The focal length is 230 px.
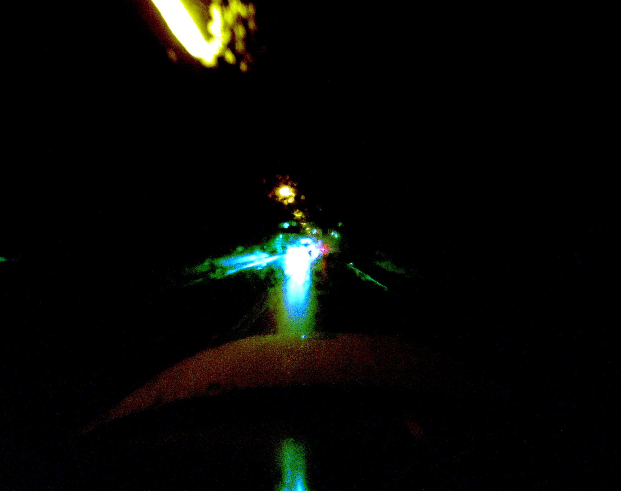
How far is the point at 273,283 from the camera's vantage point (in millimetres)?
8928

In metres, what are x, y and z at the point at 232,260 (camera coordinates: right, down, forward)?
(-6.45, 1.25, 18.30)

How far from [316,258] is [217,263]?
41.2ft

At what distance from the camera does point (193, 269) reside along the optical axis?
1221 centimetres

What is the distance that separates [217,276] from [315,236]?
1536 centimetres

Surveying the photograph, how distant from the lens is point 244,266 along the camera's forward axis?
16.2 m

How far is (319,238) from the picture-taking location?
85.9ft

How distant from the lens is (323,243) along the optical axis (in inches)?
1027

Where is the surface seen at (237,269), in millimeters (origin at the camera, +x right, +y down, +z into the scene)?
(-4970, 1638, 14998)

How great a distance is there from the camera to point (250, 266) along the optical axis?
57.6 ft

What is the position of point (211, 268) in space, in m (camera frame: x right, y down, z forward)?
(-6.42, 1.51, 14.49)

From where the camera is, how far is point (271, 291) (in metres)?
7.56

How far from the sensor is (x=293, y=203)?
19790mm

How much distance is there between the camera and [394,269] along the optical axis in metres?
10.3
